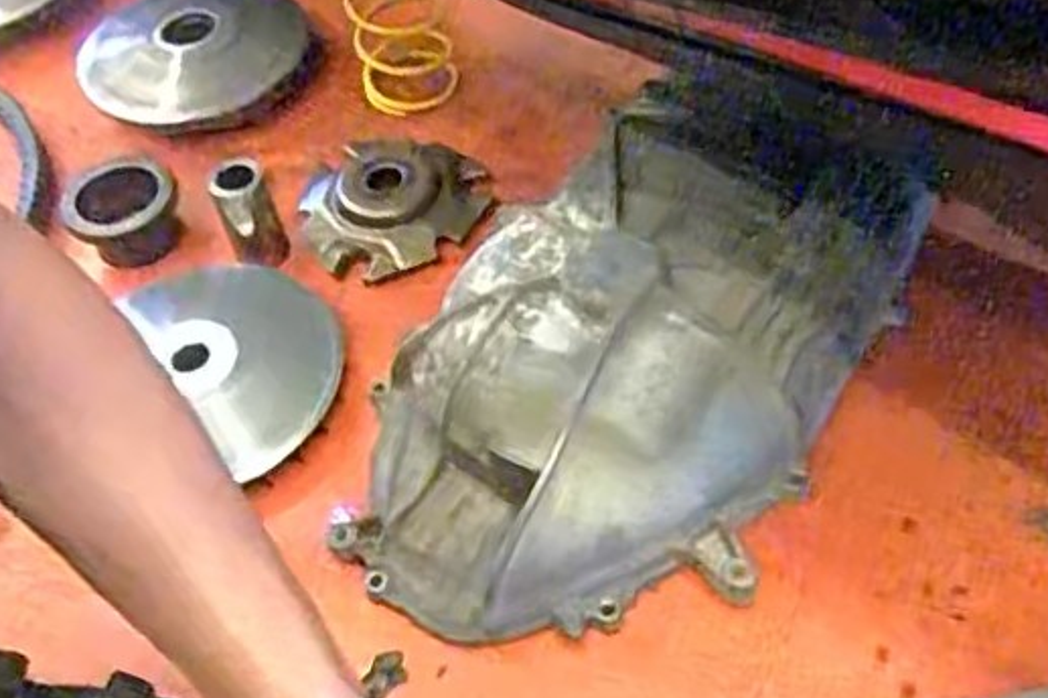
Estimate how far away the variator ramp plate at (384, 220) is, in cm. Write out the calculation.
Edges: (298, 202), (495, 202)
Actual size ≈ 12.4 cm
Apparent size = 495 - 298 = 197 px
Focal length ≈ 1130 px
Distance = focal length · actual size / apparent size = 1130 · 12.4 / 197 = 71.1 cm
